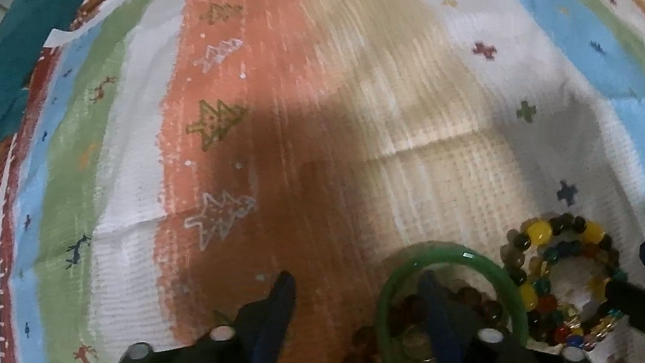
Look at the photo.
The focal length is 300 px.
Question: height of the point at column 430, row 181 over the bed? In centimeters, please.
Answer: around 0.0 cm

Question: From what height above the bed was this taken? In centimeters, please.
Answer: around 13.7 cm

